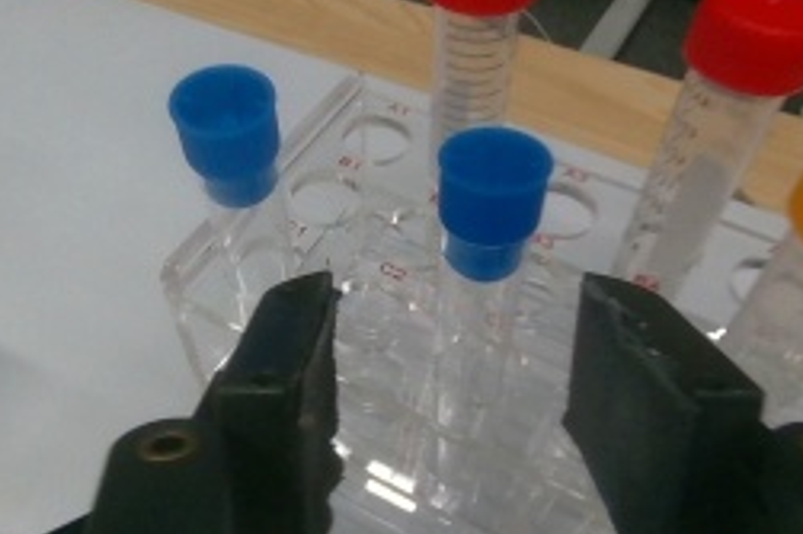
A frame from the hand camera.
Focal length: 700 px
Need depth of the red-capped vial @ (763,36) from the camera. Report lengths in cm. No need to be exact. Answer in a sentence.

Relative to the camera, the red-capped vial @ (763,36) sits at a depth of 11 centimeters.

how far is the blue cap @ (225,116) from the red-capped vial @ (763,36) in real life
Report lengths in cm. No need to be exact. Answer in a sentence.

The real-world distance between the red-capped vial @ (763,36) and the blue cap @ (225,116) is approximately 8 centimeters.

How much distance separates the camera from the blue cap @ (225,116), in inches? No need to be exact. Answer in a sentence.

In camera coordinates, the blue cap @ (225,116) has a depth of 4 inches.

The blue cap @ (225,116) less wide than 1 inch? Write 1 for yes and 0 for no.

1

